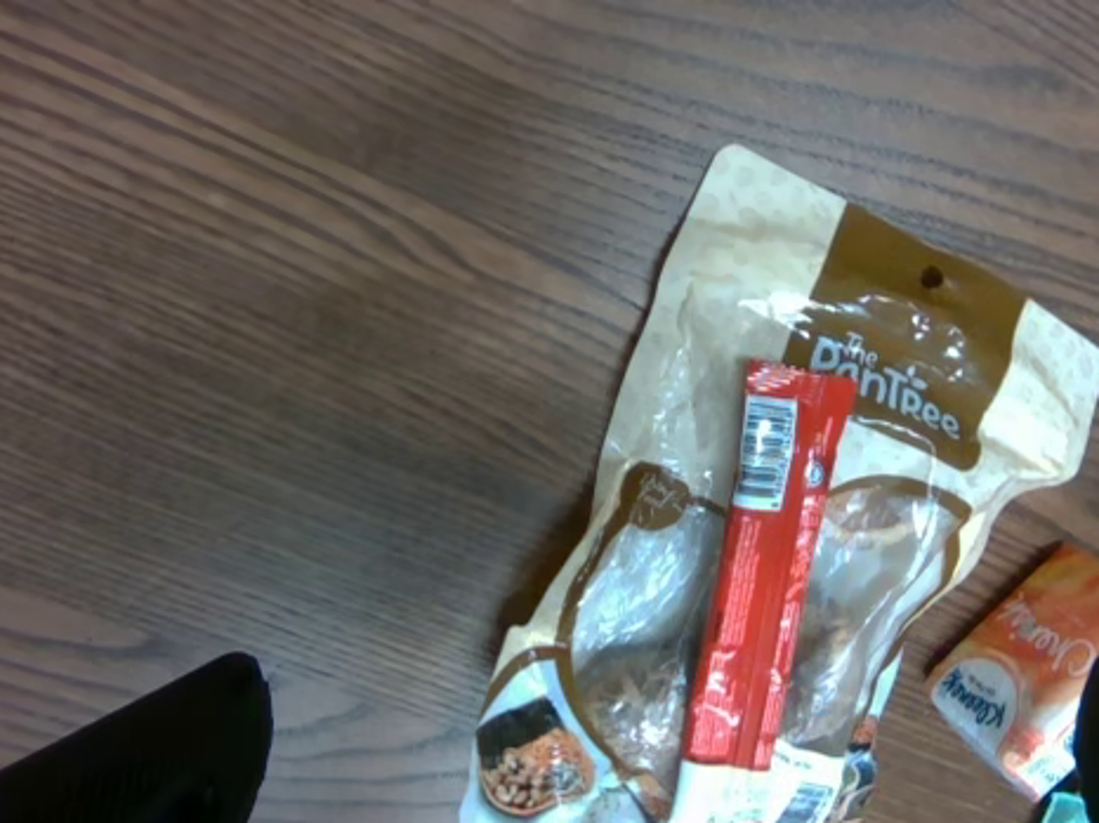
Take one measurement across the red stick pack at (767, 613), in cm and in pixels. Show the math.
Actual span ~ 2.8 cm
Edges: (712, 603), (800, 619)
Span in the image = sqrt((800 - 712)**2 + (619 - 603)**2) = 89 px
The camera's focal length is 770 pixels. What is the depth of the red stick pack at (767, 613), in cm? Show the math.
Distance from the camera = focal length * actual span / span in the image = 770 * 2.8 / 89 = 24.2 cm
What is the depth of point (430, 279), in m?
0.23
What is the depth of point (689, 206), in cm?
23.7
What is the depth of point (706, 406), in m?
0.23
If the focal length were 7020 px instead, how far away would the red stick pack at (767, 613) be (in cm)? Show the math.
Distance from the camera = focal length * actual span / span in the image = 7020 * 2.8 / 89 = 220.9 cm
